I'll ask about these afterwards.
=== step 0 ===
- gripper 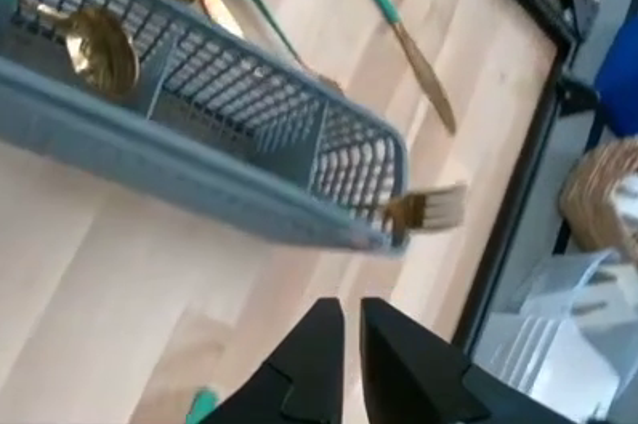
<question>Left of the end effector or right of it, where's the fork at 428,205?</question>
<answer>right</answer>
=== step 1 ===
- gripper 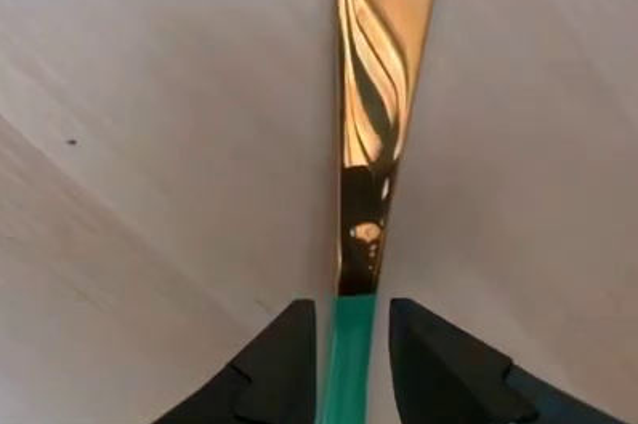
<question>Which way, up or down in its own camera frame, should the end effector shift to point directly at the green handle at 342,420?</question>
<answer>down</answer>
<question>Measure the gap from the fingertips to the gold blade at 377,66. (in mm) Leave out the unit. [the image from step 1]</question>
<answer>55</answer>
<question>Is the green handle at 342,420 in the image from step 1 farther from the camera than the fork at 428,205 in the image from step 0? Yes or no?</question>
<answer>no</answer>
